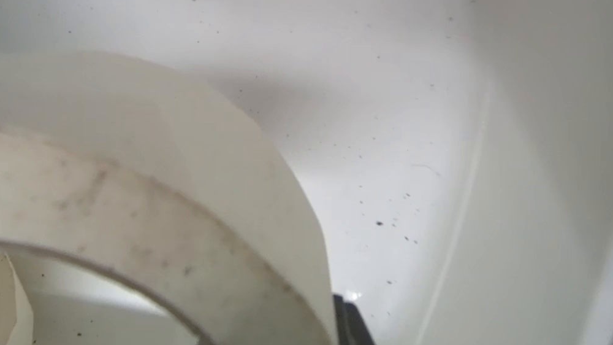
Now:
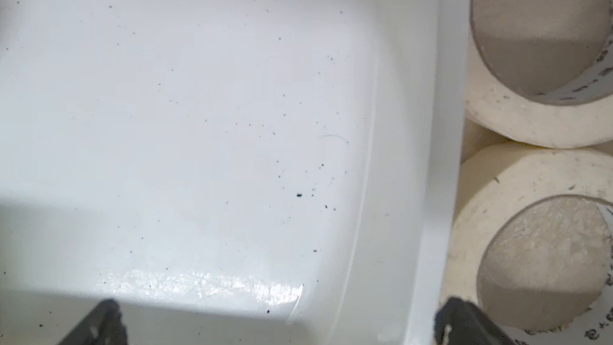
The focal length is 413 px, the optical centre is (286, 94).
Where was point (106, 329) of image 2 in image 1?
on the gripper
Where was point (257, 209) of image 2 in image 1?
[332, 234]
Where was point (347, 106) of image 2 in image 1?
[442, 137]
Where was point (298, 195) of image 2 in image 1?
[378, 223]
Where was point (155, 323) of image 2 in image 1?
hidden
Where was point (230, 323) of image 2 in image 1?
out of view
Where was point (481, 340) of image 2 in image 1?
on the gripper
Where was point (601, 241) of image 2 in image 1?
out of view
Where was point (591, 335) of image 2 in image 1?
out of view
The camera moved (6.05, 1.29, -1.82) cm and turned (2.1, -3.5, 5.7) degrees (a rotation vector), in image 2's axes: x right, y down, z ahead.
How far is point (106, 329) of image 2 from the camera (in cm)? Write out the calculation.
In image 1: it moves with the camera, so can't triangulate
Depth by eye ~ 8.7 cm
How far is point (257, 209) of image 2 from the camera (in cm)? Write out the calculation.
In image 1: (332, 234)
Lens distortion: small, but non-square pixels can throw off triangulation
Depth by eye ~ 22.9 cm
